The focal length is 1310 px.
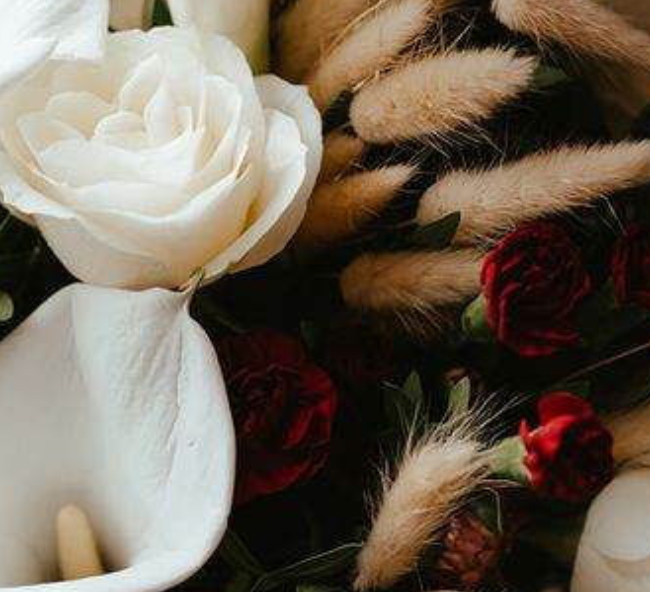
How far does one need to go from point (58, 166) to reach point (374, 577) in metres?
0.17

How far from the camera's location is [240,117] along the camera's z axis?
0.43 m

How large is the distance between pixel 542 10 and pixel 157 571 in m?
0.22

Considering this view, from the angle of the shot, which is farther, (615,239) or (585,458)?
(615,239)

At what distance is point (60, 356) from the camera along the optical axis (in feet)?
1.46

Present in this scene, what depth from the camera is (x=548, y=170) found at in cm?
44

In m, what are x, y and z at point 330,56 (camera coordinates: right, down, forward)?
(0.00, -0.09, 0.48)

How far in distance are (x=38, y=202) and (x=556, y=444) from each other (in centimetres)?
18

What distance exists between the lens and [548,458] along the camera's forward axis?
1.35 ft

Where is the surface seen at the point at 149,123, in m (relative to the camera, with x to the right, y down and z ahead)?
(-0.06, -0.06, 0.44)

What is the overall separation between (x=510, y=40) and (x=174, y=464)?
8.4 inches

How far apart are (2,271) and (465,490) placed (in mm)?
184

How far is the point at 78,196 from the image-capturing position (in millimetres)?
415

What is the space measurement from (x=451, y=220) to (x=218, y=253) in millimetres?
84

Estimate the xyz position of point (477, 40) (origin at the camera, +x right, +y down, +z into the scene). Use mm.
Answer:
(58, -99, 523)

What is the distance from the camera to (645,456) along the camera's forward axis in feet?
1.58

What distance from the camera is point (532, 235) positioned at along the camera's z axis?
44 cm

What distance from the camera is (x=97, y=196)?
0.42 m

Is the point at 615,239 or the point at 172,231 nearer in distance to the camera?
the point at 172,231

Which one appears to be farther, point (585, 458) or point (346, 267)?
point (346, 267)

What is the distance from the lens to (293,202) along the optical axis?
434 millimetres
